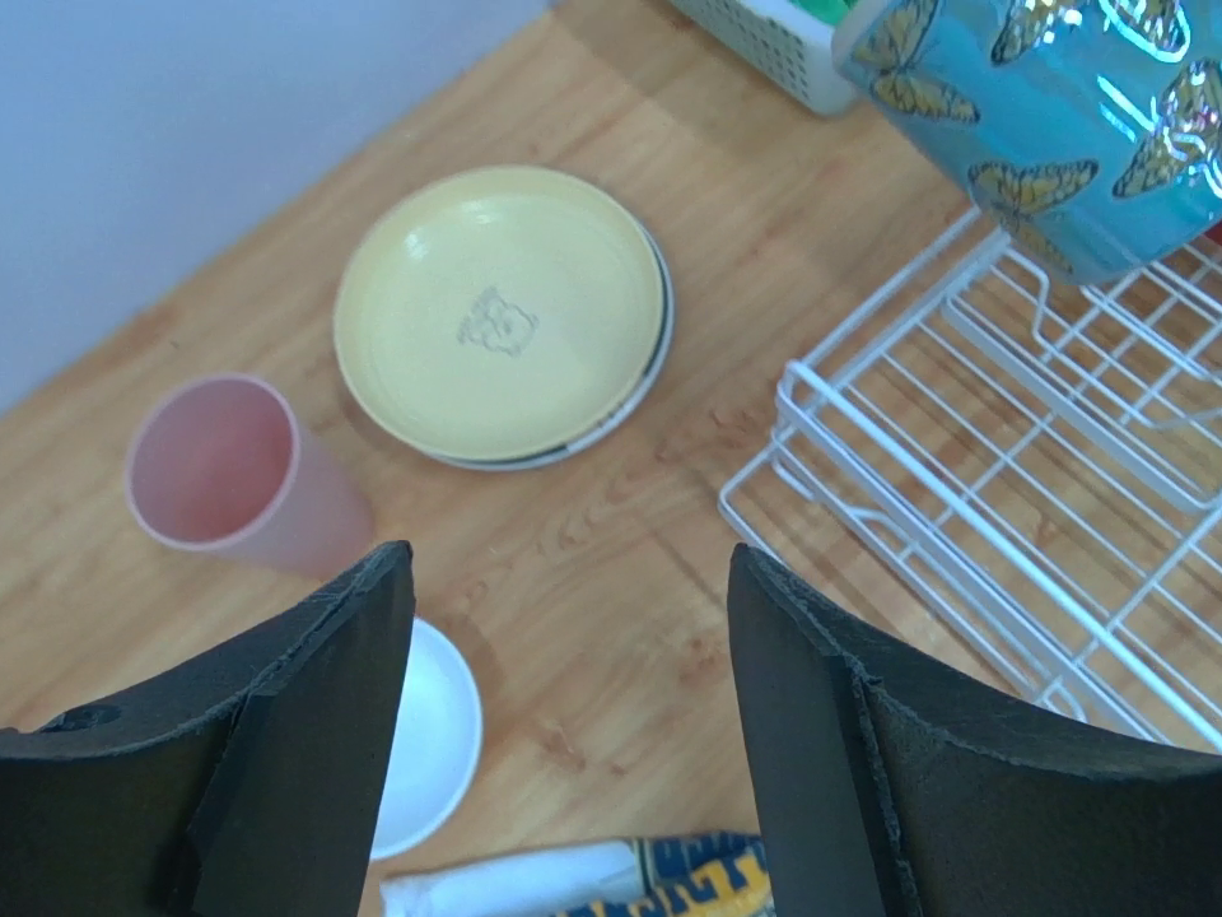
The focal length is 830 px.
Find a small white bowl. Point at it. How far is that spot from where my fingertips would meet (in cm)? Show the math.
Where the fingertips would meet: pixel (570, 572), depth: about 14.9 cm
Small white bowl: pixel (435, 734), depth: about 42.9 cm
Forward = object depth - fingertip depth = 42.9 - 14.9 = 28.0 cm
Right of the fingertips: about -7.1 cm
Down from the fingertips: about 12.0 cm
Total distance = sqrt(forward^2 + right^2 + down^2) = sqrt(28.0^2 + (-7.1)^2 + 12.0^2) = 31.3 cm
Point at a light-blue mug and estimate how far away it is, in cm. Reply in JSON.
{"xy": [1108, 112], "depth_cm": 22.1}
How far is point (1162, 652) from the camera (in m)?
0.41
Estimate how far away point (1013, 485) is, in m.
0.45
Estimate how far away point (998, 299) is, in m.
0.49
